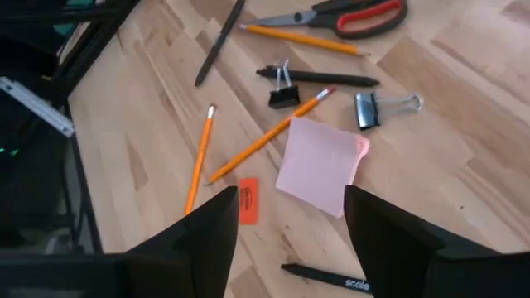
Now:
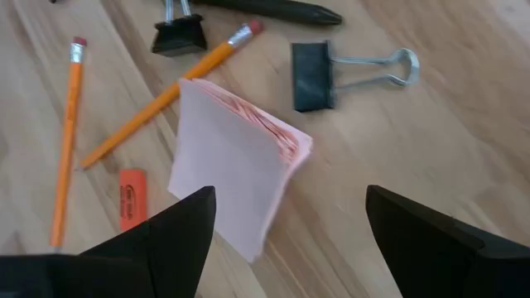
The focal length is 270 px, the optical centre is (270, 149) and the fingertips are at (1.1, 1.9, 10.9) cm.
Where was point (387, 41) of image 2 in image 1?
[404, 90]
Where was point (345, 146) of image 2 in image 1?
[387, 145]
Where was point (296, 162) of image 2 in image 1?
[363, 153]
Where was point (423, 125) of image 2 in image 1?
[430, 129]
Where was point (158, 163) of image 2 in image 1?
[266, 173]
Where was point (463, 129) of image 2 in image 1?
[451, 129]
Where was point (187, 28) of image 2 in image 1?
[290, 92]
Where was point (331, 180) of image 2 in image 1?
[382, 166]
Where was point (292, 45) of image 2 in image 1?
[354, 96]
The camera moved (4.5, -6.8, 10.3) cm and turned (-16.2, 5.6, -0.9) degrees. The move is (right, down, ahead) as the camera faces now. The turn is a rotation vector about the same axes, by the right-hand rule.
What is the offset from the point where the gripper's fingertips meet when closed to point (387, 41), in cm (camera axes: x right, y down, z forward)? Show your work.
In image 1: (404, 90)
Lens distortion: small
Without the rotation = (404, 90) rotated by (16.2, -5.6, 0.9) degrees = (386, 9)
Disparity in y = 9 - 41 = -32 px
Pixels from centre = 9 - 149 = -140 px
Depth = (focal length * move down - pixels from centre * move ahead) / disparity = (270 * (-6.8) - (-140) * 10.3) / (-32) = (-1836 - (-1442)) / (-32) = -394 / (-32) = 12.3 cm
Right of the camera = (x - centre x) * depth / focal length = (387 - 270) * 12.3 / 270 = 5.3 cm
Down from the camera = (y - centre y) * depth / focal length = (41 - 149) * 12.3 / 270 = -4.9 cm
From the fingertips = (right, down, depth) - fingertips = (5.3, -4.9, 12.3) - (1.1, 1.9, 10.9) = (4.2, -6.8, 1.4) cm
Is that point where the fingertips would close? no
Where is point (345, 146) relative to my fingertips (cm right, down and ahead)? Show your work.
In image 1: (387, 145)
Lens distortion: small
Without the rotation = (387, 145) rotated by (16.2, -5.6, 0.9) degrees = (362, 69)
Disparity in y = 69 - 146 = -77 px
Pixels from centre = 69 - 149 = -80 px
Depth = (focal length * move down - pixels from centre * move ahead) / disparity = (270 * (-6.8) - (-80) * 10.3) / (-77) = (-1836 - (-824)) / (-77) = -1012 / (-77) = 13.1 cm
Right of the camera = (x - centre x) * depth / focal length = (345 - 270) * 13.1 / 270 = 3.6 cm
Down from the camera = (y - centre y) * depth / focal length = (146 - 149) * 13.1 / 270 = -0.1 cm
From the fingertips = (right, down, depth) - fingertips = (3.6, -0.1, 13.1) - (1.1, 1.9, 10.9) = (2.5, -2.0, 2.2) cm
Is that point where the fingertips would close? no
